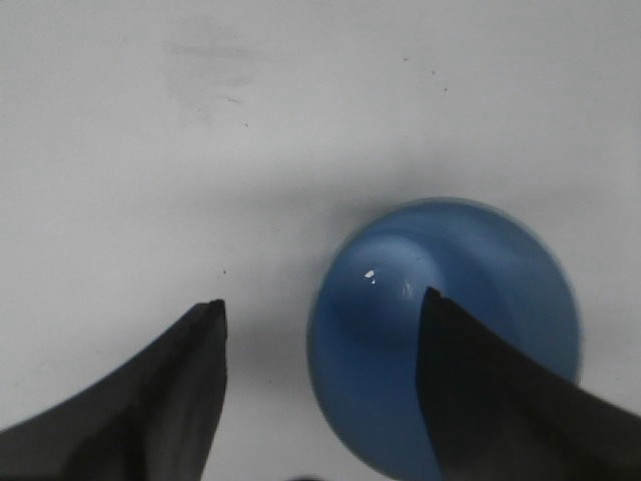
- What's the camera depth reading for the surface at (369, 96)? (in centimeters) A rough figure will do.
- 20 centimetres
- What's the spatial distance between the surface at (89, 212) and the surface at (24, 429)? (in centimeters) A rough figure will do.
- 14 centimetres
- Order the surface at (229, 305) and the surface at (24, 429) by distance to the camera: which is closest?
- The surface at (24, 429)
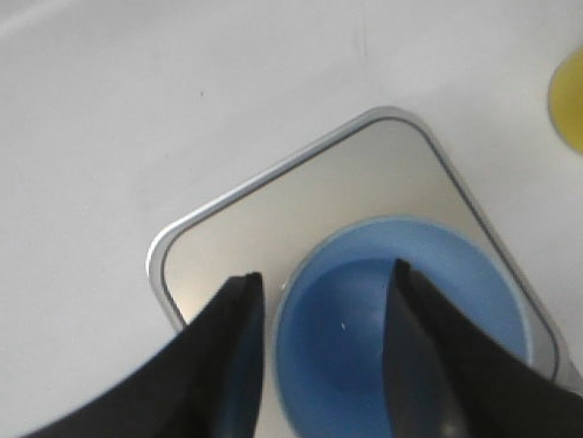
- What's the camera depth reading for the surface at (141, 63)? (in centimeters) A rough figure will do.
- 28 centimetres
- What's the spatial distance between the surface at (245, 227) and the surface at (468, 55)? (in centimeters) A rough figure will do.
- 15 centimetres
- Order the surface at (227, 260) and the surface at (468, 55) by distance to the camera: which is closest?
- The surface at (227, 260)
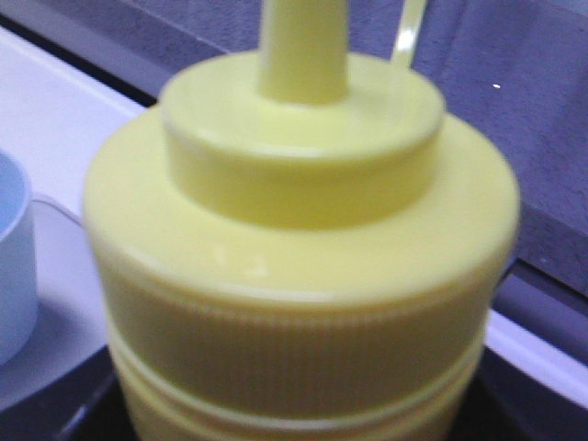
- What's the camera depth reading for the surface at (562, 188)? (in centimeters) A rough figure will do.
- 28 centimetres
- What's the spatial distance between the surface at (521, 221) and the surface at (438, 422)? (in centimeters) A rough figure will do.
- 24 centimetres
- Order the surface at (525, 137) and the surface at (480, 328) by distance to the camera: which is closest?
- The surface at (480, 328)
